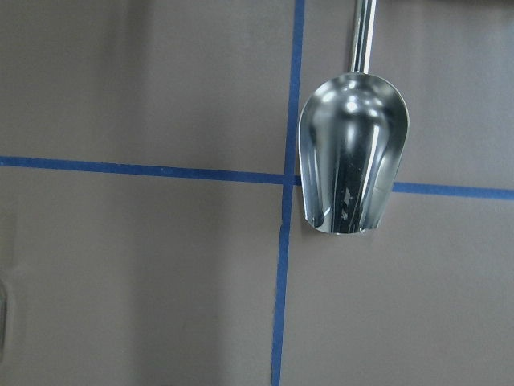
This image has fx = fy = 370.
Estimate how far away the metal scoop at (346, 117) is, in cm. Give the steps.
Physical size: about 9.5 cm
Endpoints: (299, 117), (408, 117)
Size in the image = 408 - 299 = 109 px
Depth = focal length * physical size / size in the image = 370 * 9.5 / 109 = 32.2 cm
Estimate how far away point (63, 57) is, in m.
0.376
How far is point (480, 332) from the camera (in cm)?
36.2
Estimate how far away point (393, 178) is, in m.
0.340
